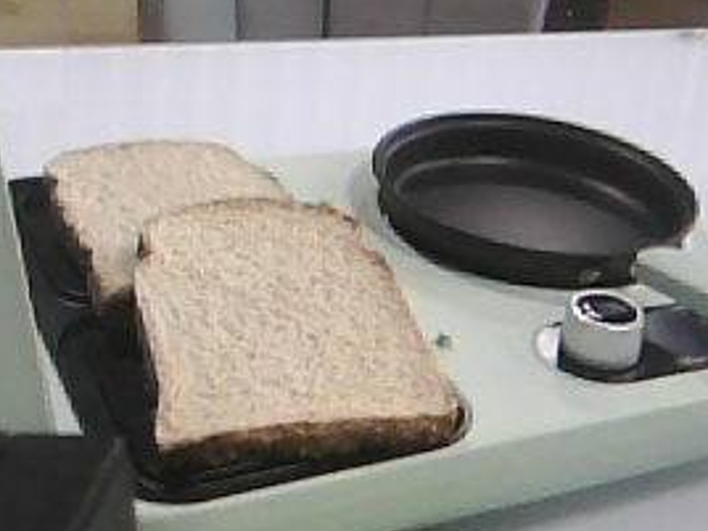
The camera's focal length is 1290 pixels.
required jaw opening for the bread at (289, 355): 10.3 centimetres
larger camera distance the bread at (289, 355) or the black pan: The black pan
